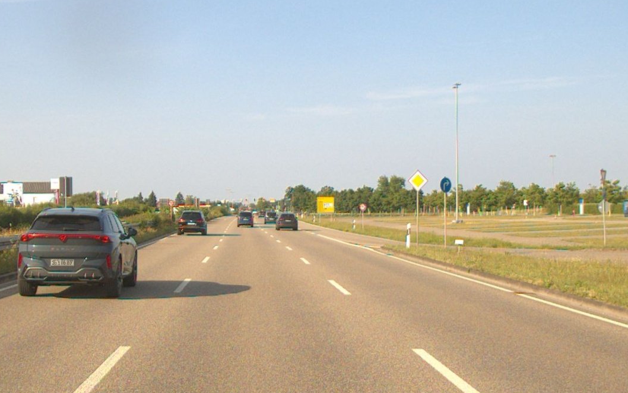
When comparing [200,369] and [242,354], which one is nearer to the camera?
[200,369]

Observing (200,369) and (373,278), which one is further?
(373,278)

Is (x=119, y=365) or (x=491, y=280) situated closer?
(x=119, y=365)

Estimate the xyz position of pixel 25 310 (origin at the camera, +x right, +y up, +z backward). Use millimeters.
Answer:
(-4482, -1691, -14676)

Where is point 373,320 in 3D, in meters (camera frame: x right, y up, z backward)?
(0.87, -1.72, -13.99)

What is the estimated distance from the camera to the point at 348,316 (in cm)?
1445

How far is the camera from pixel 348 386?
8610 mm

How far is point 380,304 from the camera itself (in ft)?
54.4

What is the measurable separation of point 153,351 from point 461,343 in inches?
148

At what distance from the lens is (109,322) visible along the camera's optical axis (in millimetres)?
13348

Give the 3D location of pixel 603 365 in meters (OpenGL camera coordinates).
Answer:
(3.02, -1.68, -10.15)

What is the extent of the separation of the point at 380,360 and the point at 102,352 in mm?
3036

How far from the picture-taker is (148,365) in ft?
31.8

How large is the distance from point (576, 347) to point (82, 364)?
575cm

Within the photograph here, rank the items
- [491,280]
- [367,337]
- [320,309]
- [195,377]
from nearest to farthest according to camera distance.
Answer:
[195,377], [367,337], [320,309], [491,280]

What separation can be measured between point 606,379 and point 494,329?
13.0ft

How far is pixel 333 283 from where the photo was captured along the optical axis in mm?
21201

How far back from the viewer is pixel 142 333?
1217 centimetres

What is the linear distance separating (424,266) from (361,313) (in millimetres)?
13733

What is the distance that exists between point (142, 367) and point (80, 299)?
761 cm

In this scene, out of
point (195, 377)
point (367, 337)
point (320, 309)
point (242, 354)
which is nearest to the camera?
point (195, 377)

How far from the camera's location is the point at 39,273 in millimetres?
15593

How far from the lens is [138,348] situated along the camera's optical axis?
10.9 metres
